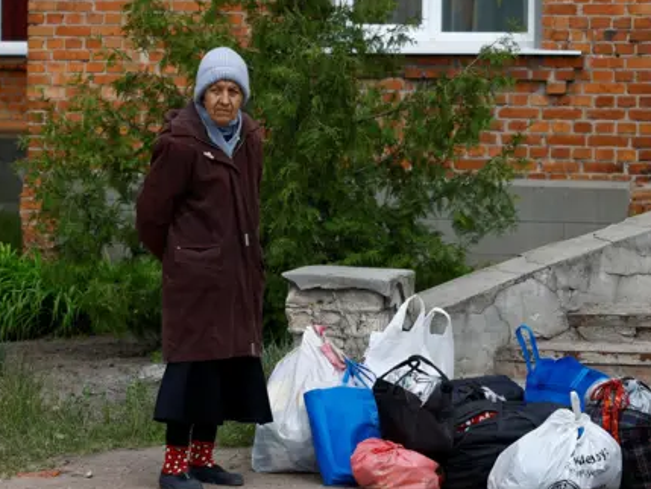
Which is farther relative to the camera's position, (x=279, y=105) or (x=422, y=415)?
(x=279, y=105)

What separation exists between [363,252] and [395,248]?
30cm

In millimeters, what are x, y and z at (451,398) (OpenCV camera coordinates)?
(524, 640, 6505)

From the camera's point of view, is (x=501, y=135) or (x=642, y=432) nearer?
(x=642, y=432)

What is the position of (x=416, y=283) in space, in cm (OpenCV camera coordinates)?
(52, 22, 888)

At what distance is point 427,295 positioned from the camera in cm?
779

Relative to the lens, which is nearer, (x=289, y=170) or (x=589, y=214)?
(x=289, y=170)

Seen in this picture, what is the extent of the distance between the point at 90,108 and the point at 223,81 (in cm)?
312

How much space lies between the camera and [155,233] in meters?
6.17

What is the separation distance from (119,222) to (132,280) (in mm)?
356

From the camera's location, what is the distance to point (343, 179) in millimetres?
8743

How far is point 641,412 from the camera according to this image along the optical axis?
633 centimetres

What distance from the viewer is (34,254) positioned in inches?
423

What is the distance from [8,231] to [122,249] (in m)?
4.65

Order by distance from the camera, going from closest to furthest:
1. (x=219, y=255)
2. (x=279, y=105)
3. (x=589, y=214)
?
(x=219, y=255), (x=279, y=105), (x=589, y=214)

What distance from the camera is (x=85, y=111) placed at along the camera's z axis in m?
9.08

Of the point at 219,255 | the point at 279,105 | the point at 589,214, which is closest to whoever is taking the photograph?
the point at 219,255

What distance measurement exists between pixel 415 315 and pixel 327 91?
1613 millimetres

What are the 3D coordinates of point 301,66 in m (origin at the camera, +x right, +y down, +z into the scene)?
(-0.13, -0.95, 8.36)

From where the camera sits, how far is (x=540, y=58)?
36.7 feet

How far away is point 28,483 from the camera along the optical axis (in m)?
6.34

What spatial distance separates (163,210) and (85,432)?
5.56 feet

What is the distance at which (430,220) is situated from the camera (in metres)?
10.2
